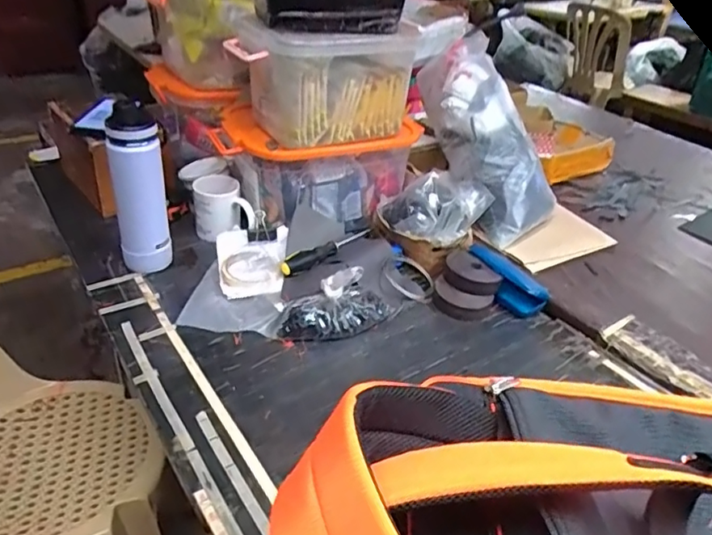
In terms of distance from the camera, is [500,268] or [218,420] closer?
[218,420]

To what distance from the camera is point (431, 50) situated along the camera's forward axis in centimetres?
119.4

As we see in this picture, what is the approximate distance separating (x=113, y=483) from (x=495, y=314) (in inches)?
27.72

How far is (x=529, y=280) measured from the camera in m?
0.926

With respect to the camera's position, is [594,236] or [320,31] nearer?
[320,31]

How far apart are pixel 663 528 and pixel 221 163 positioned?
881mm

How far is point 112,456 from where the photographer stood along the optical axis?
997 millimetres

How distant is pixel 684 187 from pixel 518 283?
66.8 cm

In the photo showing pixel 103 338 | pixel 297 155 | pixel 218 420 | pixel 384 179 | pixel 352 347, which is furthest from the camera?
pixel 103 338

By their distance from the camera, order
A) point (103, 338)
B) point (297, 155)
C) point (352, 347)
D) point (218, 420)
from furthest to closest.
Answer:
point (103, 338) > point (297, 155) > point (352, 347) > point (218, 420)

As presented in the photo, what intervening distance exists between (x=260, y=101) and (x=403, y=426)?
68.3 centimetres

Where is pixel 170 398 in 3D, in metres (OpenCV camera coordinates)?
(-0.236, 0.166, 0.704)

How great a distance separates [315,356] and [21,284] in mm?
1928

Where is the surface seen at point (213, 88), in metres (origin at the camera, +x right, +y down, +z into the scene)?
(-0.270, -0.341, 1.052)

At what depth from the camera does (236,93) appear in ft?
3.426

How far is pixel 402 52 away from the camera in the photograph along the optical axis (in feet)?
2.870

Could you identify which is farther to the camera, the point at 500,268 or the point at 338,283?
the point at 500,268

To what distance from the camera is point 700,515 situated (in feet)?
1.338

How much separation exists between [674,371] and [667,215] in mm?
514

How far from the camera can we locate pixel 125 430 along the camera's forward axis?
1.042 metres

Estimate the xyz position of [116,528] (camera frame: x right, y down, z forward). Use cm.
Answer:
(-39.6, 43.3, 92.0)

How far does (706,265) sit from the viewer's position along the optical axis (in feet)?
3.406

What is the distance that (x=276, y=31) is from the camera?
0.787m
